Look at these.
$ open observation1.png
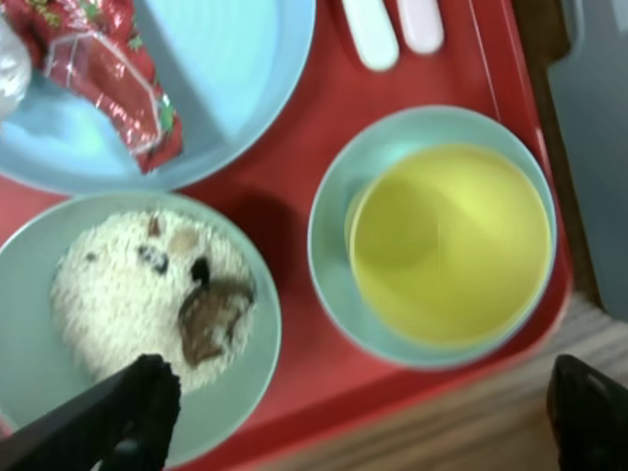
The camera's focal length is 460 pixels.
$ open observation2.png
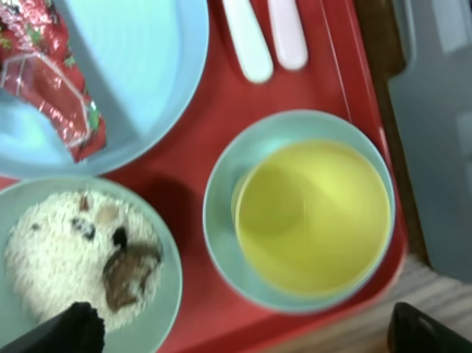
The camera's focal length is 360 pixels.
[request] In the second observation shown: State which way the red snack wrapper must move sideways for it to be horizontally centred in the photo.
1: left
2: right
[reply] 2
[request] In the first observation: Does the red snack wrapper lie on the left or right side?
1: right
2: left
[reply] 2
